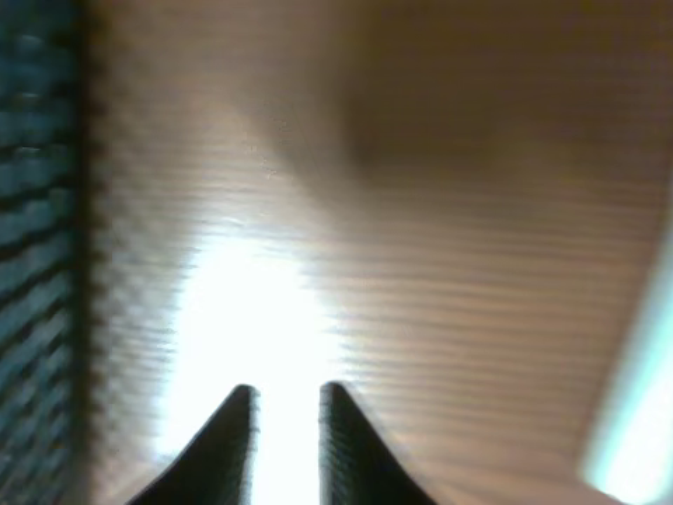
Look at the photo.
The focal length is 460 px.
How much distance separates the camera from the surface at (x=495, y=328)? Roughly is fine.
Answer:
Looks like 16 centimetres.
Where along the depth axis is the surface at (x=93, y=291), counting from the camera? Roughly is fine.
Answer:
Somewhere near 15 centimetres.
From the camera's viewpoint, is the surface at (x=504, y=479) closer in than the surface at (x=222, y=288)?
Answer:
Nope
